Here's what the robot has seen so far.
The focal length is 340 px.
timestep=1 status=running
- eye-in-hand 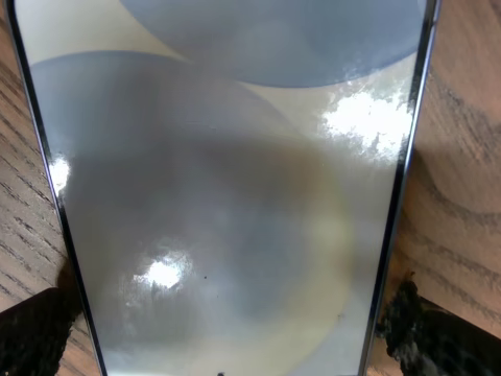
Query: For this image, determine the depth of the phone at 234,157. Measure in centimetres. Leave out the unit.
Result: 7.0
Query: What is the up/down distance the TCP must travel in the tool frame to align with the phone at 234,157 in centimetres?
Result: up by 4.7
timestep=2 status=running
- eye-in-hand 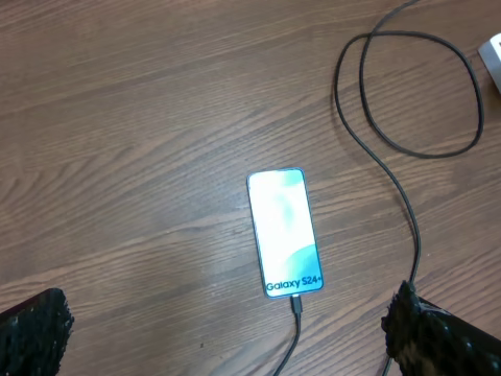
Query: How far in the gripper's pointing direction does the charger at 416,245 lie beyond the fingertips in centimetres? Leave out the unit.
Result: 30.3
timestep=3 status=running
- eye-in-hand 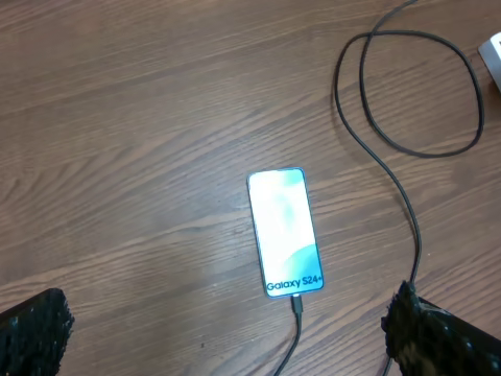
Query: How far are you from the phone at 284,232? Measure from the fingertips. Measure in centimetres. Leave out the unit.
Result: 34.6
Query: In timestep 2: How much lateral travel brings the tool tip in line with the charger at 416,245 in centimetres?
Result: right by 24.5
